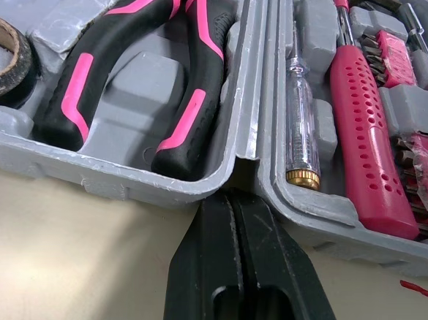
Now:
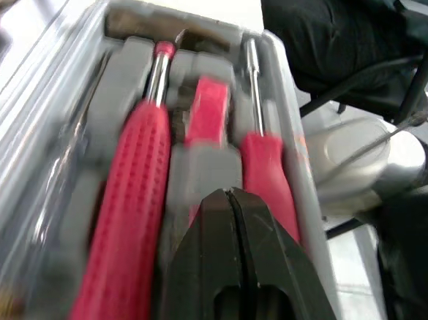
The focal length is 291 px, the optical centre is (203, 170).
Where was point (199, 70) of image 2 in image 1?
[378, 24]
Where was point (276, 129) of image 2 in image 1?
out of view
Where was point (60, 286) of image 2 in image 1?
[333, 178]
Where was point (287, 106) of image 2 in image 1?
out of view
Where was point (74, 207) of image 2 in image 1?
[322, 122]
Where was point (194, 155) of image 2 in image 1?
[405, 93]
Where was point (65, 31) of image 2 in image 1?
out of view
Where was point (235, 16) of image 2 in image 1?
out of view
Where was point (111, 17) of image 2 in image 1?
out of view
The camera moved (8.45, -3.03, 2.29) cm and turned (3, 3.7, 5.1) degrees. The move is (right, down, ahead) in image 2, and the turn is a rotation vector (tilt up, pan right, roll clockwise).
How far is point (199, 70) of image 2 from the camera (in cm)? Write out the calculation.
Same point in image 1: (378, 24)
Lens distortion: small
Corrected for the turn = (378, 24) rotated by (-3, -3.7, -5.1) degrees = (337, 34)
Parallax in x = 337 - 199 = 138 px
Pixels from centre = 337 - 203 = 134 px
Depth = (focal length * move right - pixels from centre * move ahead) / parallax = (291 * 8.45 - 134 * 2.29) / 138 = (2458.95 - 306.86) / 138 = 2152.09 / 138 = 15.6 cm
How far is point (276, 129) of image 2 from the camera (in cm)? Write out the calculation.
Same point in image 1: out of view, so can't triangulate
Estimated depth: about 14.7 cm
